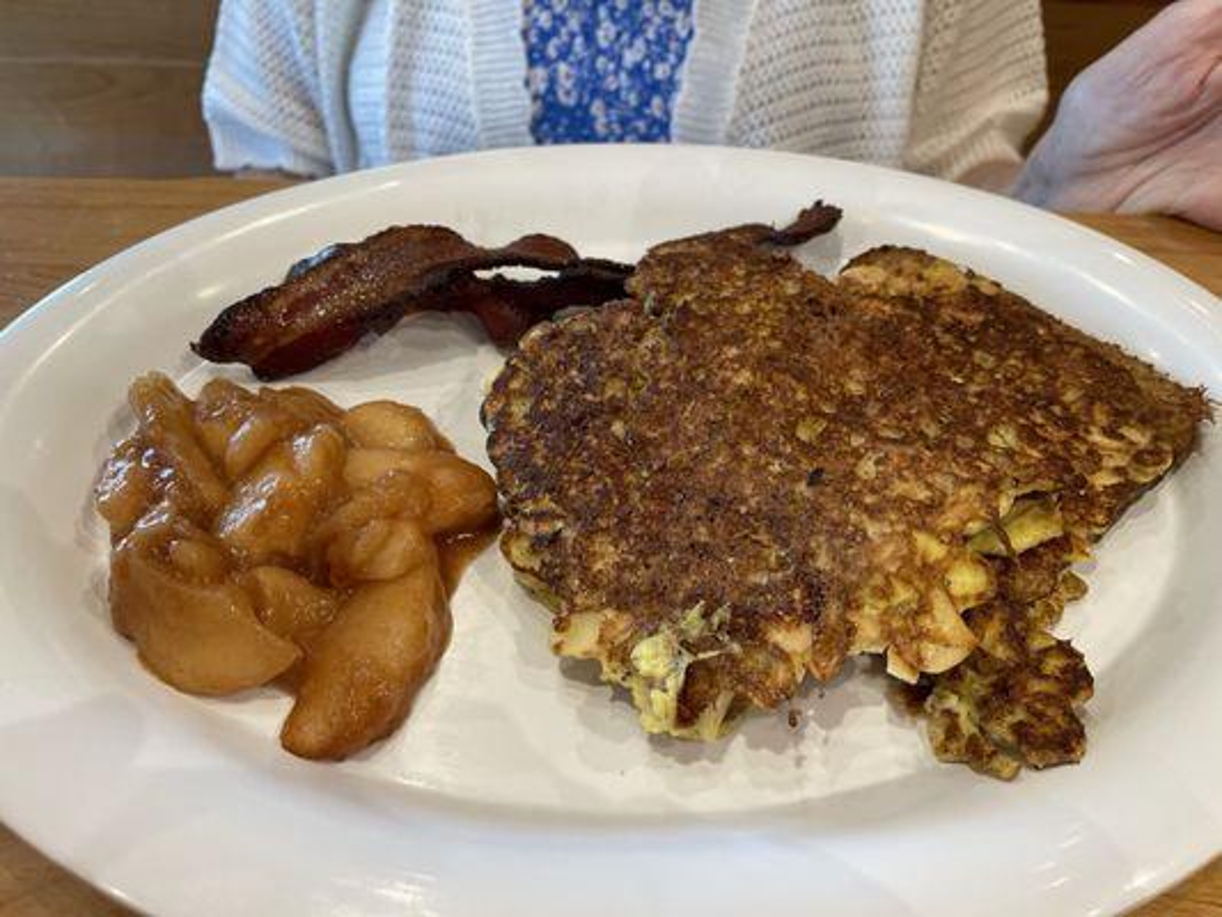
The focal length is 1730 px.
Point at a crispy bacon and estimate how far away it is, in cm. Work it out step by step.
Position in the image: (425, 283)
Endpoints: (191, 347), (837, 218)
Span in the image = sqrt((837 - 191)^2 + (347 - 218)^2) = 659 px
Physical span: about 17.5 cm
Distance from the camera = focal length * physical span / span in the image = 1730 * 17.5 / 659 = 45.9 cm
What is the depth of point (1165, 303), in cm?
46.1
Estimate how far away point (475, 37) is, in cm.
52.5
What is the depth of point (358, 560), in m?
0.395
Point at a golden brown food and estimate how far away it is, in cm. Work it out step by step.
Position in the image: (821, 484)
Endpoints: (491, 457), (1152, 484)
Span in the image = sqrt((1152 - 491)^2 + (484 - 457)^2) = 662 px
Physical span: about 15.1 cm
Distance from the camera = focal length * physical span / span in the image = 1730 * 15.1 / 662 = 39.5 cm
